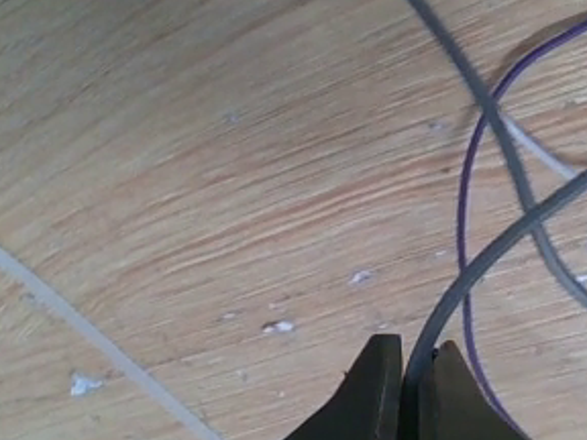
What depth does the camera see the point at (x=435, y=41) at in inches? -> 6.4
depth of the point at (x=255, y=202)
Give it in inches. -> 7.6
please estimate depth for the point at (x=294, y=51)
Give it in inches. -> 6.8
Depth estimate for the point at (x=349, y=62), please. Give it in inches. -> 6.7
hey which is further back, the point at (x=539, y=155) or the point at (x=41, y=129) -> point at (x=41, y=129)
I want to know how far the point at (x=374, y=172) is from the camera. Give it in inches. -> 7.1
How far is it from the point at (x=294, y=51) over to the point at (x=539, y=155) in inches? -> 2.2
